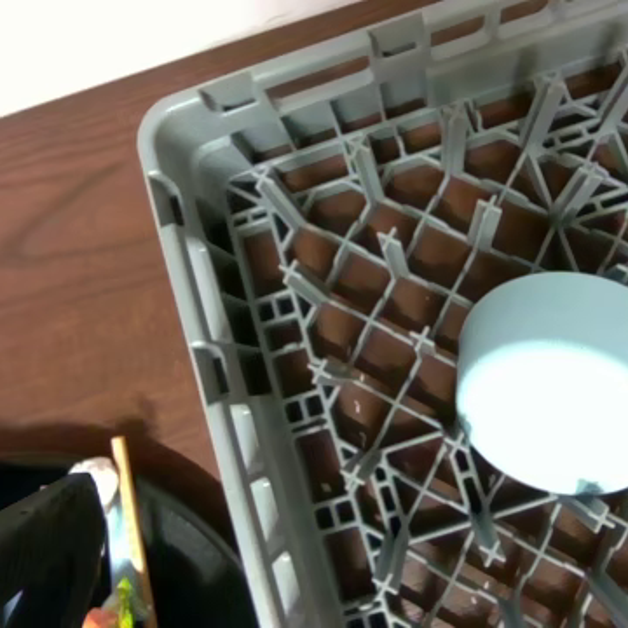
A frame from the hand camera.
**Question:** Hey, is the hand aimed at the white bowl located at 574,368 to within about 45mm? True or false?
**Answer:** false

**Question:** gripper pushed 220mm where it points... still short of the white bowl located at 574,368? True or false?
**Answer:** false

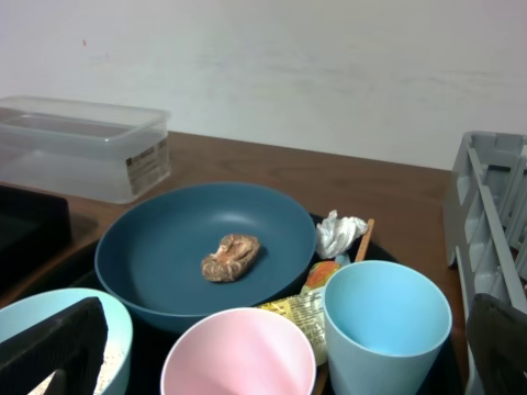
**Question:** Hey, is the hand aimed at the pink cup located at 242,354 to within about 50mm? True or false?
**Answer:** false

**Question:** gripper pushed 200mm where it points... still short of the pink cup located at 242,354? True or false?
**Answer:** false

